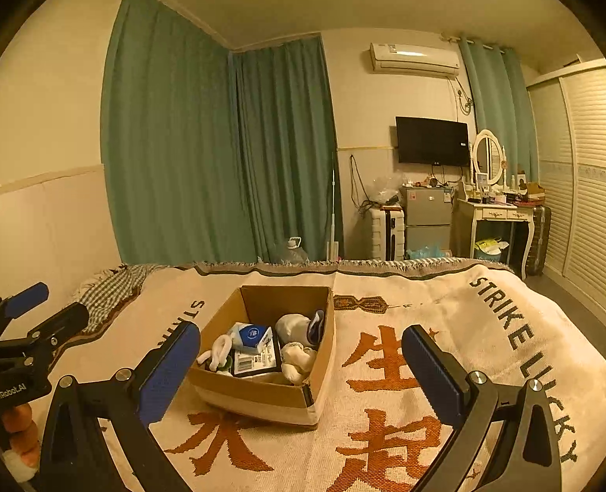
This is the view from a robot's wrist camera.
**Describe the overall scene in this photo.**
A bedroom is seen from over a bed, where an open box of assorted items sits on a woven throw with large lettering. Black gripper parts reach in at the bottom and left edges. Behind the bed are long curtains, a wall-mounted television, an air conditioner, a small fridge and a dressing table with an oval mirror.

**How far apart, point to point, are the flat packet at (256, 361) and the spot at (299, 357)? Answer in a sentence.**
From the flat packet at (256, 361) to the spot at (299, 357) it is 80 mm.

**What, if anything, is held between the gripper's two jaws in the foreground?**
The gripper's jaws are open and aren't holding anything.

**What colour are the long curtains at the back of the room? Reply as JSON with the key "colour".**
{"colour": "green"}

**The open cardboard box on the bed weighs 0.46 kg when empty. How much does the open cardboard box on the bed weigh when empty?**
The open cardboard box weighs 0.46 kg when empty.

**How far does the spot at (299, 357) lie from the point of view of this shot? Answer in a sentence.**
The camera is separated from the spot at (299, 357) by 292 mm.

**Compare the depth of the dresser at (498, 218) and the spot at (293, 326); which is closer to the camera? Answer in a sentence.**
Comparing the dresser at (498, 218) with the spot at (293, 326), the nearer to the camera is the spot at (293, 326).

